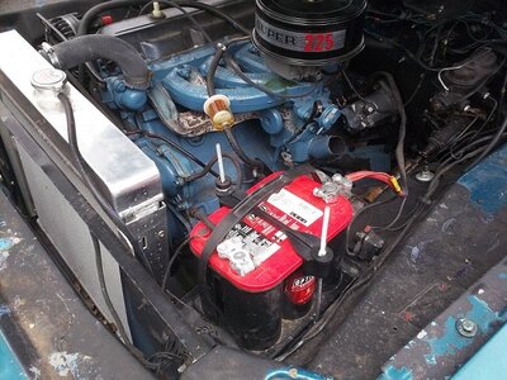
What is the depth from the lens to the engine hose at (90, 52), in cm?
115.5
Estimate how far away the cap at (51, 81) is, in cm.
98.5
